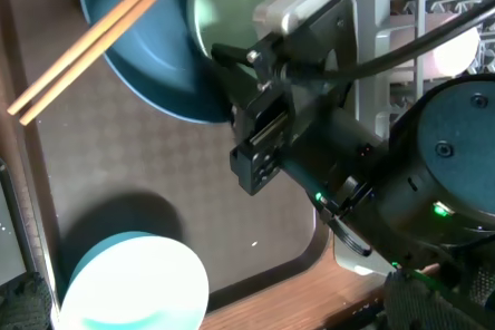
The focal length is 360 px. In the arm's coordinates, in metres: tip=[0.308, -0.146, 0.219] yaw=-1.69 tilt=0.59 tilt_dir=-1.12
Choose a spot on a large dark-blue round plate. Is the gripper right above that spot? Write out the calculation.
Large dark-blue round plate: pixel (158, 61)
Spot straight below the gripper: (74, 164)
Offset right in the picture ≈ 0.072 m
Offset up in the picture ≈ 0.084 m
Picture right, in the arm's axes = (cos(yaw), sin(yaw)) = (cos(-1.69), sin(-1.69)) = (-0.119, -0.993)
Picture up, in the arm's axes = (-sin(yaw), cos(yaw)) = (0.993, -0.119)
Move = offset right × picture right + offset up × picture up = 0.072 × (-0.119, -0.993) + 0.084 × (0.993, -0.119) = (0.075, -0.081) m
Target = tip + move = (0.308, -0.146) + (0.075, -0.081) = (0.383, -0.227) m
Length of the move = √(0.075² + (-0.081)²) = 0.110 m
Lined up (within 0.02 m)? 0.110 ≥ 0.02, so no
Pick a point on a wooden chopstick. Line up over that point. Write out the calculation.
Wooden chopstick: pixel (116, 31)
Spot straight below the gripper: (74, 164)
Offset right in the picture ≈ 0.021 m
Offset up in the picture ≈ 0.094 m
Picture right, in the arm's axes = (cos(yaw), sin(yaw)) = (cos(-1.69), sin(-1.69)) = (-0.119, -0.993)
Picture up, in the arm's axes = (-sin(yaw), cos(yaw)) = (0.993, -0.119)
Move = offset right × picture right + offset up × picture up = 0.021 × (-0.119, -0.993) + 0.094 × (0.993, -0.119) = (0.091, -0.032) m
Target = tip + move = (0.308, -0.146) + (0.091, -0.032) = (0.399, -0.178) m
Length of the move = √(0.091² + (-0.032)²) = 0.096 m
Lined up before the move (within 0.02 m)? 0.096 ≥ 0.02, so no
